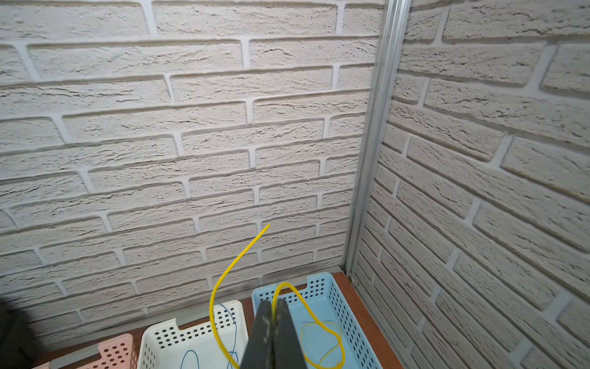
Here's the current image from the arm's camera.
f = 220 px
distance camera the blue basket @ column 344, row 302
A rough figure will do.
52 centimeters
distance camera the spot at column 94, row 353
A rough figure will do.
41 centimeters
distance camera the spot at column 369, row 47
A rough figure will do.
46 centimeters
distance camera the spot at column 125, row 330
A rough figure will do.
52 centimeters
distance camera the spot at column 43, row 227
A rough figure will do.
38 centimeters
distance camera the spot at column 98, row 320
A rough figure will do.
51 centimeters
